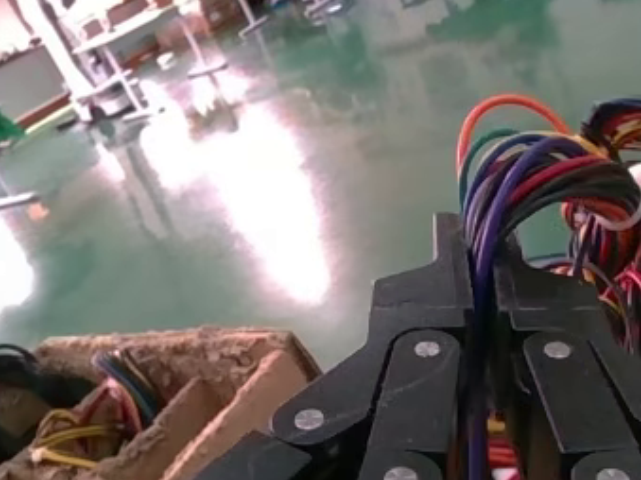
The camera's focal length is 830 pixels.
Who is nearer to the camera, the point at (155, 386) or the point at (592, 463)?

Going with the point at (592, 463).

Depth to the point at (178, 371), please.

About 538 mm.

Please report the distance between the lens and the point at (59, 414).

I'd estimate 556 mm.

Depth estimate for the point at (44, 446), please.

Around 537 mm.

